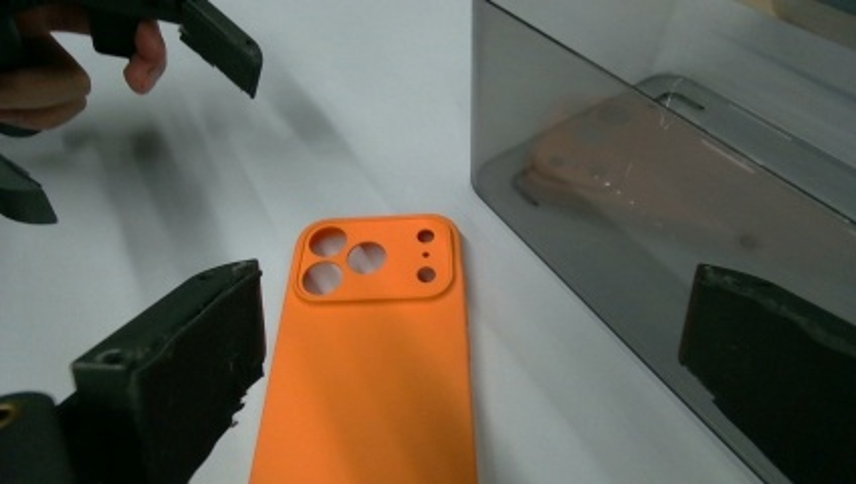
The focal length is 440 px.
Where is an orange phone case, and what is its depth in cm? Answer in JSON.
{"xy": [366, 418], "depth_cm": 15.2}
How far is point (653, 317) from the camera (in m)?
0.15
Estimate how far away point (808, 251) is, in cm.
9.2
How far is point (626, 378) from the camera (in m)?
0.17
